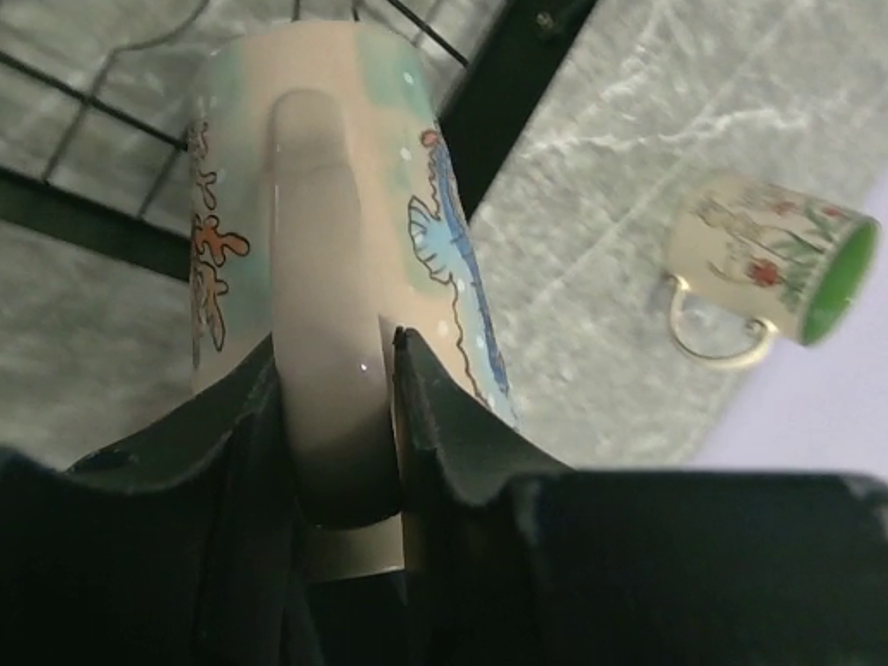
1. Planning a pinch grasp: is the green-lined mug near (782, 255) narrower than the 60 millimeters finger gap?
a) Yes
b) No
b) No
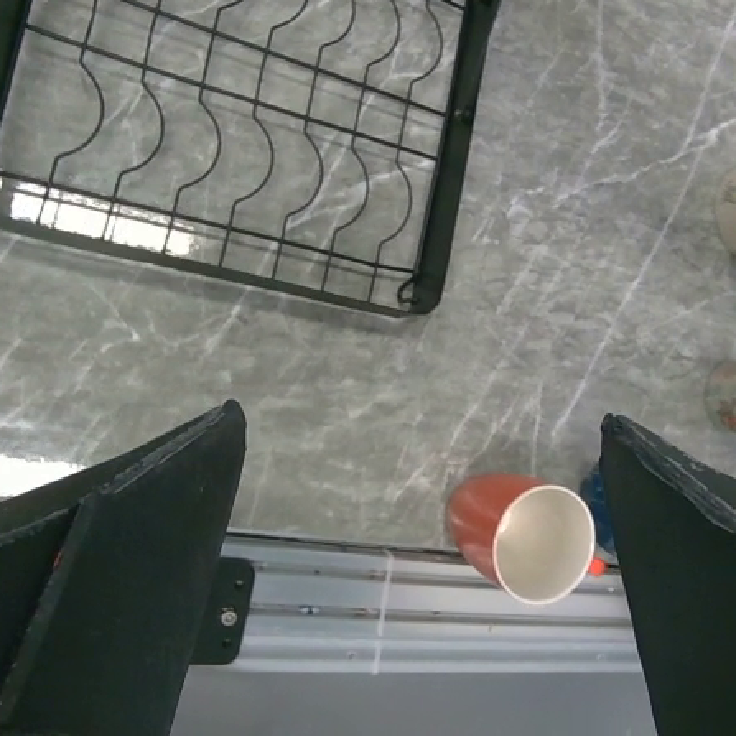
2. Planning a pinch grasp: is the orange-red cup narrower than the 40 millimeters finger gap?
a) No
b) Yes
a) No
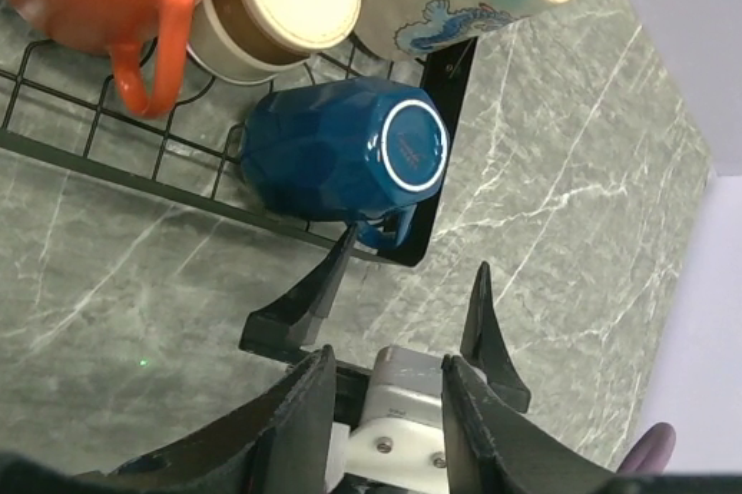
3. Planning a pinch grasp: is the dark blue mug narrower than the 70 millimeters finger gap?
a) No
b) Yes
a) No
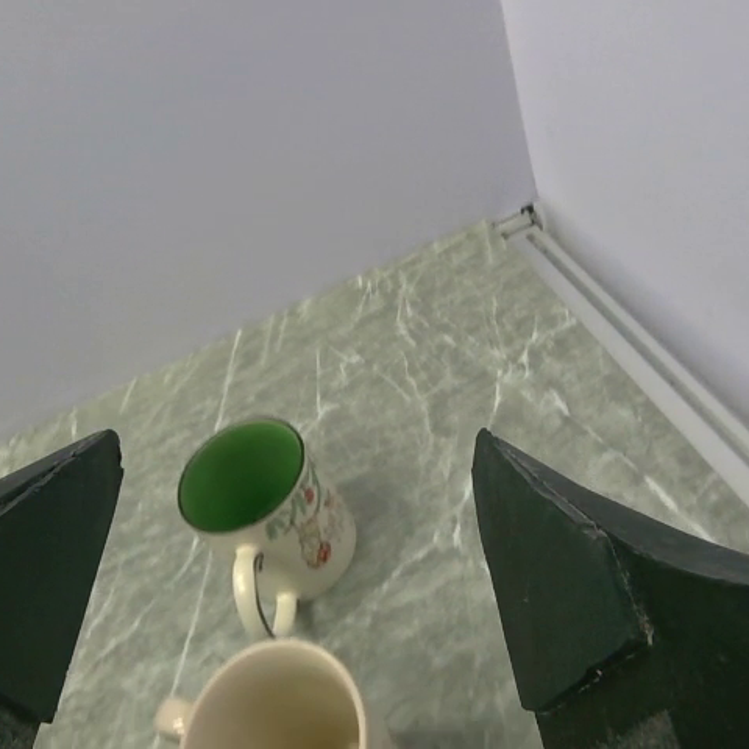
4. Planning a pinch grasp: is the cream mug near (252, 492) narrower than the 200 millimeters finger gap?
a) No
b) Yes
b) Yes
